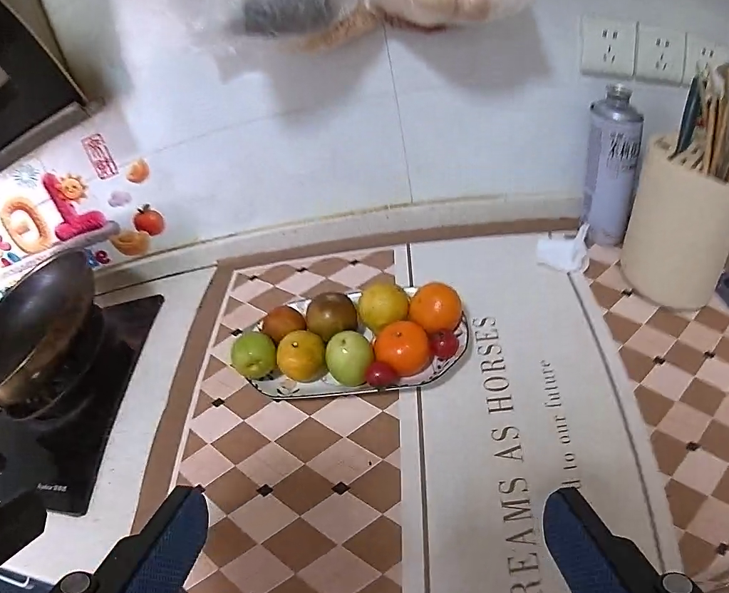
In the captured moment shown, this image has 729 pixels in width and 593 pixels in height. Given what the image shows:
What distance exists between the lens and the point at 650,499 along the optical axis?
0.330 meters

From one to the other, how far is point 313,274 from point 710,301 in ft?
1.973

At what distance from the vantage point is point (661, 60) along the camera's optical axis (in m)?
0.469

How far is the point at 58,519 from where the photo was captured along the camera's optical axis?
425 millimetres

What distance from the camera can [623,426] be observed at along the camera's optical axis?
39.5 cm

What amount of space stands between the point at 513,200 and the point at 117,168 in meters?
0.643

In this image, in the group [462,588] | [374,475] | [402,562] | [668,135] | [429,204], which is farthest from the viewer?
[429,204]

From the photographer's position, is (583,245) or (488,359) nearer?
(488,359)

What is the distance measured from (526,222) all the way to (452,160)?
6.39 inches

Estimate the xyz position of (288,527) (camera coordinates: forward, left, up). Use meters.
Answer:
(0.386, 0.076, -0.224)

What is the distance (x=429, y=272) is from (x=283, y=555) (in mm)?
421

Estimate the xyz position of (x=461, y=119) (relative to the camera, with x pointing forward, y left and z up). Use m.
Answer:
(0.590, -0.136, 0.259)

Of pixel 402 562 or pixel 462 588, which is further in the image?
pixel 402 562

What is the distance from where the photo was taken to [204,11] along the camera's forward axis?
36.4cm

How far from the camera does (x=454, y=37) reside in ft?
1.655

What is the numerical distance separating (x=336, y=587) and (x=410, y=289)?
39.2cm

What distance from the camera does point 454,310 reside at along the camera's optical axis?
492mm

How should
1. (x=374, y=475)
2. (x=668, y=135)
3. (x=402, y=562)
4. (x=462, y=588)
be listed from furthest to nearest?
(x=668, y=135), (x=374, y=475), (x=402, y=562), (x=462, y=588)

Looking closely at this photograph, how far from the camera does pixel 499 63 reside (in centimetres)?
52.5

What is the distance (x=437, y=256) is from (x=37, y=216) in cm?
74.5

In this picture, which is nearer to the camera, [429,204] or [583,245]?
[583,245]

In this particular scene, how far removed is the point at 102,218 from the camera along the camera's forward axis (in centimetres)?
69.3

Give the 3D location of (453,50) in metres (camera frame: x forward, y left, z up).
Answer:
(0.517, -0.115, 0.335)
